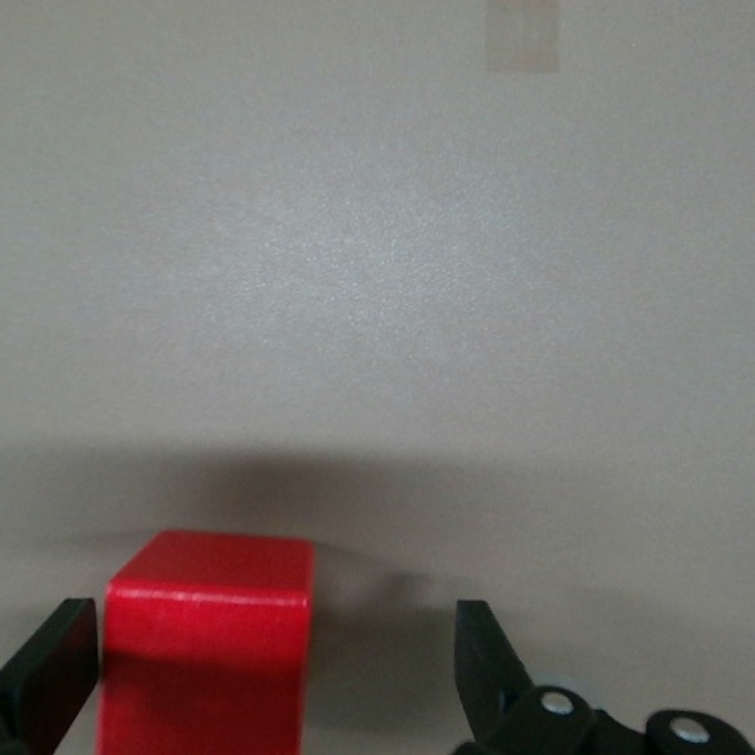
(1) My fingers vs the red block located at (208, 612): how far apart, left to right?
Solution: Left 0.6 in.
